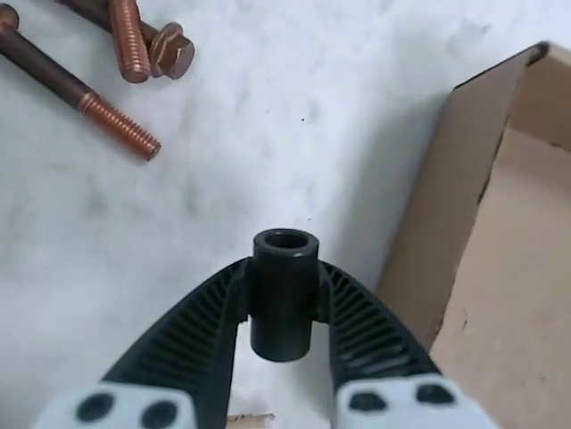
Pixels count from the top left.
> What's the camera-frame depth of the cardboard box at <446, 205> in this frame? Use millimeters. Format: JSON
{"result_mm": 152}
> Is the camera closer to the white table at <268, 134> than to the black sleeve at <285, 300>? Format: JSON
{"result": false}
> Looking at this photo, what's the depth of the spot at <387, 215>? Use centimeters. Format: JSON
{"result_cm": 17.9}
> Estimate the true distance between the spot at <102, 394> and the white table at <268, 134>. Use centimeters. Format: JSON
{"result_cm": 11.7}
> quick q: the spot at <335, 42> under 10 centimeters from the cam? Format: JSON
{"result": false}
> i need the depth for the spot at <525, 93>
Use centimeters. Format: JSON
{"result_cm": 16.0}
